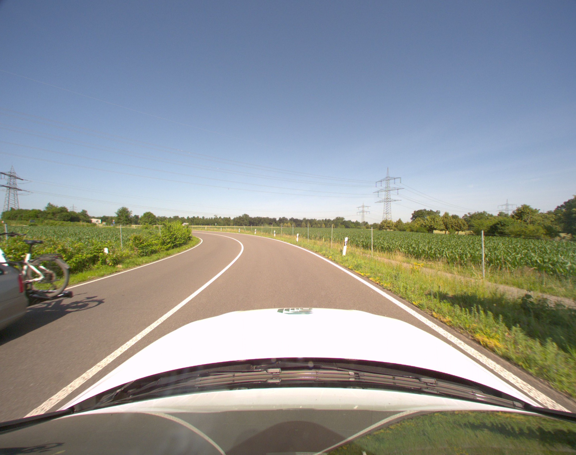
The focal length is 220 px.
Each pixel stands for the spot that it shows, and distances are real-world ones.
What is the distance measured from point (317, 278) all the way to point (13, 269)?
5.94m

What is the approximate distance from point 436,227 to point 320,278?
76481 millimetres

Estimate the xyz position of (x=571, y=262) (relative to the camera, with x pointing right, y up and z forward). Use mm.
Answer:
(13394, -1734, 10345)

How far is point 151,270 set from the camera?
8.82 meters

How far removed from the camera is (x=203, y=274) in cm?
748

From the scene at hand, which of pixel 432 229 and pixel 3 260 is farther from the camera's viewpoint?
pixel 432 229

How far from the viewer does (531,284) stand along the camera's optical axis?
852 centimetres

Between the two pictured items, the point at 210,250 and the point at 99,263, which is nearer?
the point at 99,263

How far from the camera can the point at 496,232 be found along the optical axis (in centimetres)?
3765

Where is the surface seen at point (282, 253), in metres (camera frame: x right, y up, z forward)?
(-0.56, -1.60, 12.63)

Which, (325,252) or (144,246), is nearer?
(325,252)

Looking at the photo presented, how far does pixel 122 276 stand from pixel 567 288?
16.4 meters

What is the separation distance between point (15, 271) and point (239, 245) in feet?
52.5

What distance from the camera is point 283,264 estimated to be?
29.9 feet

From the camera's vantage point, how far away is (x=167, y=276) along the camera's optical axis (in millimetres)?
7272

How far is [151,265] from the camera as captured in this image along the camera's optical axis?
10.3m

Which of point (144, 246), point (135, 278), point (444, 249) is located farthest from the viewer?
point (444, 249)

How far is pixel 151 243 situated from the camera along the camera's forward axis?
1384 centimetres

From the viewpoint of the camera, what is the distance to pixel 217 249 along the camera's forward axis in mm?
17372

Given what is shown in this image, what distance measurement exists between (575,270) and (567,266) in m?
0.33

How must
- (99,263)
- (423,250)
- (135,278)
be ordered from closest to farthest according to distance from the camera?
(99,263) → (135,278) → (423,250)

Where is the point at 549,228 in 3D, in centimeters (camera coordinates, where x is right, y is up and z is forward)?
(3599, -29, 3014)

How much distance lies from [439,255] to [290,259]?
10097 millimetres
